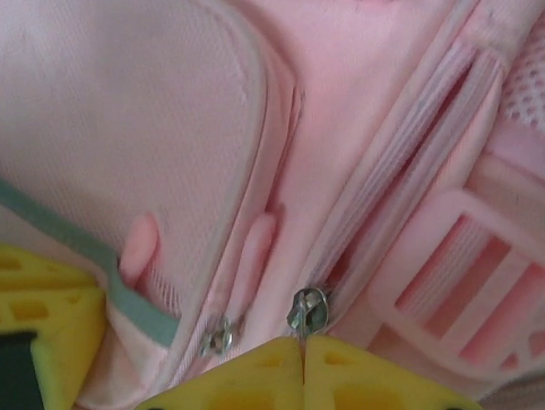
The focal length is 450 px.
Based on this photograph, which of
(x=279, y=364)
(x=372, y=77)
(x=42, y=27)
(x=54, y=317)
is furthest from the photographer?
(x=42, y=27)

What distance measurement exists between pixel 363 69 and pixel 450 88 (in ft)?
0.072

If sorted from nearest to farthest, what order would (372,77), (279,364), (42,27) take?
(279,364) → (372,77) → (42,27)

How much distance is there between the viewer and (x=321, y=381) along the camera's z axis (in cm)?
7.1

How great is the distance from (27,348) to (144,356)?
0.101 feet

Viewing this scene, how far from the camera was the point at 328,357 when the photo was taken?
0.266ft

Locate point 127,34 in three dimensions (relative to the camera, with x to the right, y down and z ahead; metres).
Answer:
(-0.046, -0.054, 0.144)

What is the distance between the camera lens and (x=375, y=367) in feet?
0.247

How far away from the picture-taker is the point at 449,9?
96 millimetres

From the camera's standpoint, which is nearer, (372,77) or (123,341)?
(372,77)

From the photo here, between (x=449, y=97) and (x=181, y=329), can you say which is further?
(x=181, y=329)

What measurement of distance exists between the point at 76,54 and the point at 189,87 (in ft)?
0.175

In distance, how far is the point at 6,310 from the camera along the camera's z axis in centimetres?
12.4

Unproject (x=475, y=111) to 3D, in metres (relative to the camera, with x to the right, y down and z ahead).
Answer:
(0.044, -0.020, 0.094)

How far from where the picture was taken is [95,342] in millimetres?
142

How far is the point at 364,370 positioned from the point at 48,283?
0.109m

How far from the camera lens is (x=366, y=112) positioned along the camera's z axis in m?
0.104

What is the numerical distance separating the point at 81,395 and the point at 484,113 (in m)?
0.139

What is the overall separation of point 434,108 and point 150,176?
0.275 ft

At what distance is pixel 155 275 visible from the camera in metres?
0.134

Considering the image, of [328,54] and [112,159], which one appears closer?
[328,54]

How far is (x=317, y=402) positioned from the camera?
6.6 centimetres

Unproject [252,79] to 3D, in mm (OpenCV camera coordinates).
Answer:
(-5, -33, 117)
